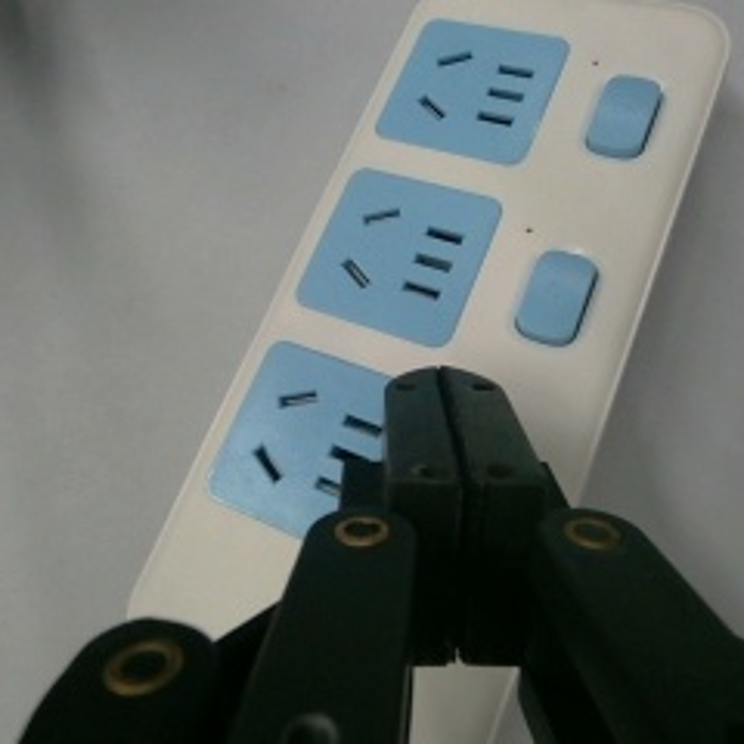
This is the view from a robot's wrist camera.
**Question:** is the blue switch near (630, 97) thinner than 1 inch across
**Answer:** Yes

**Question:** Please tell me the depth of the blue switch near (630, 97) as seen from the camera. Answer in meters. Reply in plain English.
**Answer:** Seen from the camera, the blue switch near (630, 97) lies at a depth of 0.135 meters.

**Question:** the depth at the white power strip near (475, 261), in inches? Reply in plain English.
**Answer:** The white power strip near (475, 261) sits 5.2 inches from the camera.

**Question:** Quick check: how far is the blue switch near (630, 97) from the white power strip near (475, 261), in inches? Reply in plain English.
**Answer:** The white power strip near (475, 261) lies at a distance from the blue switch near (630, 97) of about 1.8 inches.

